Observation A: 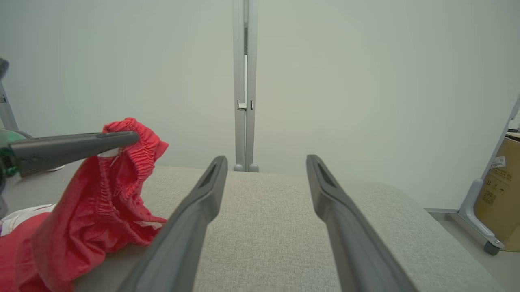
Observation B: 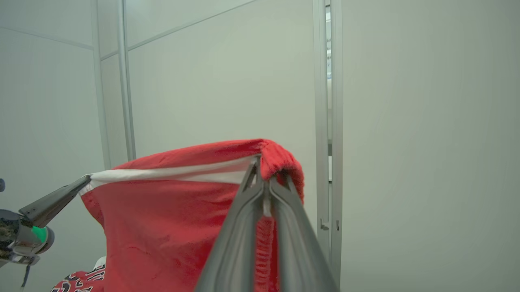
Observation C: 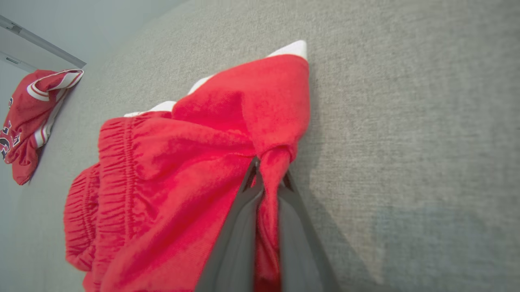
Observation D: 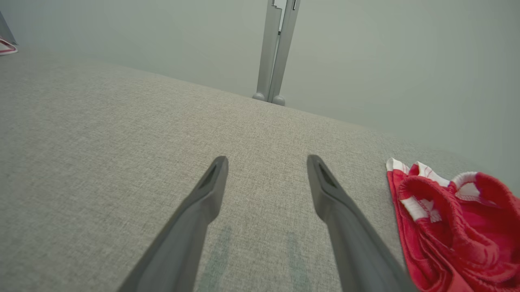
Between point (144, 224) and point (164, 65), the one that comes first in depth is point (144, 224).
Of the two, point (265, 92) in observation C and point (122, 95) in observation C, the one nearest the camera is point (265, 92) in observation C.
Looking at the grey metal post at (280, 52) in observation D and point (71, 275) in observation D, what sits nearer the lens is point (71, 275) in observation D.
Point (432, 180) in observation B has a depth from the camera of 44.5 centimetres.
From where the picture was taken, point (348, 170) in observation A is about 75.6 centimetres away.
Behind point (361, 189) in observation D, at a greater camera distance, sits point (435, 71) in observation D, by 25.6 centimetres.
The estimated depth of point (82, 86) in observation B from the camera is 80.5 centimetres.
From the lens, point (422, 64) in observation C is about 9.0 centimetres away.
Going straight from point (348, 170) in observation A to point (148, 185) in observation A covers 66.6 centimetres.
